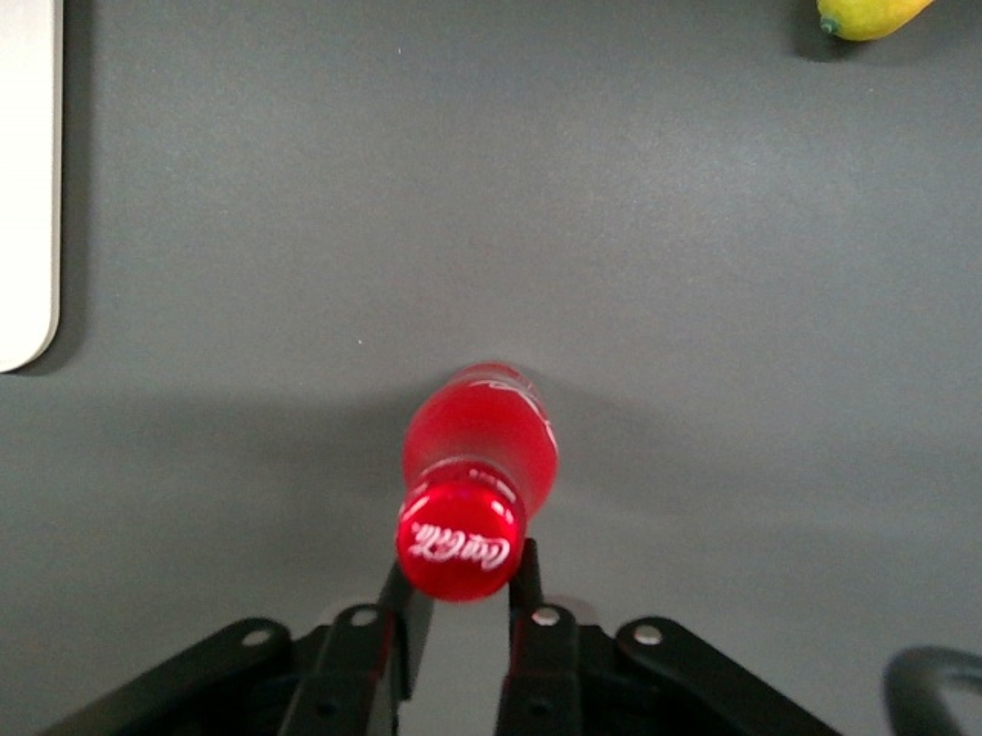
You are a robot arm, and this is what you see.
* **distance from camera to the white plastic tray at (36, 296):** 29 cm
